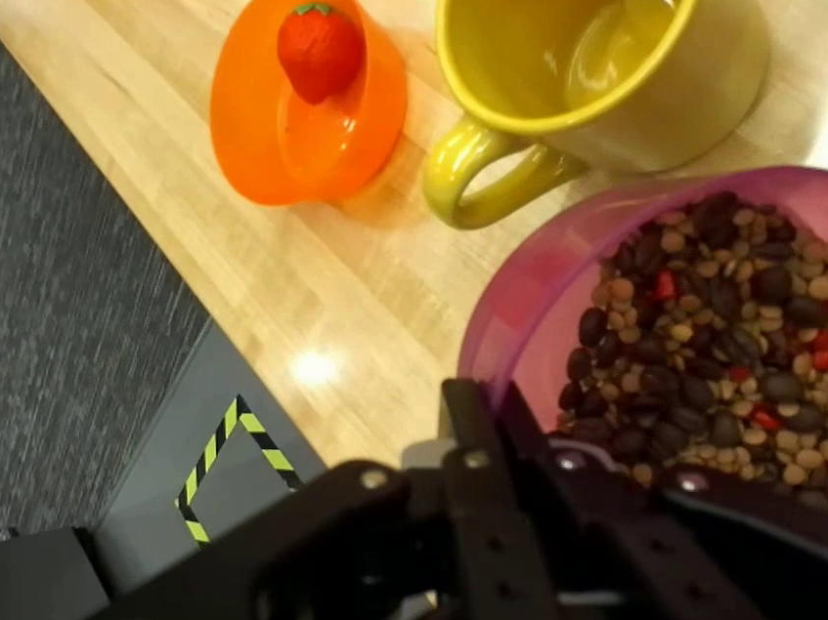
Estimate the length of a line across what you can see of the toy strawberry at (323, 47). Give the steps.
Physical size: about 4.6 cm
Edge pixels: (282, 66), (362, 31)
Size in the image = sqrt((362 - 282)^2 + (66 - 31)^2) = 87 px
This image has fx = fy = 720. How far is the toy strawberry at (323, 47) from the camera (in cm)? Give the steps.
Depth = focal length * physical size / size in the image = 720 * 4.6 / 87 = 38.1 cm
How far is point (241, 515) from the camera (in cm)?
203.5
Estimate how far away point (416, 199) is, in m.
0.378
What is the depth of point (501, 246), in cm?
34.5
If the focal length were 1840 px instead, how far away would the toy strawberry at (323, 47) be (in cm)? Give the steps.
Depth = focal length * physical size / size in the image = 1840 * 4.6 / 87 = 97.3 cm
